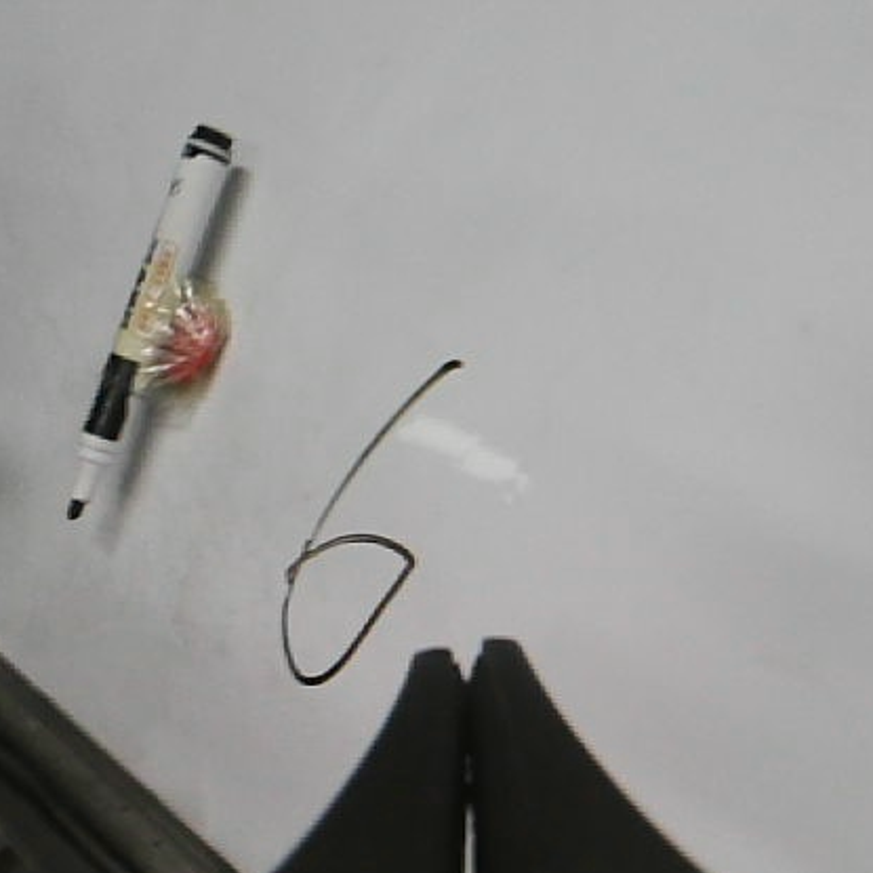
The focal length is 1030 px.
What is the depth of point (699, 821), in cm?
23.8
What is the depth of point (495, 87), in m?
0.305
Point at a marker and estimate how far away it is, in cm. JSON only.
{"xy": [205, 160], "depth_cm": 34.3}
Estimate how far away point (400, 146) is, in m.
0.324
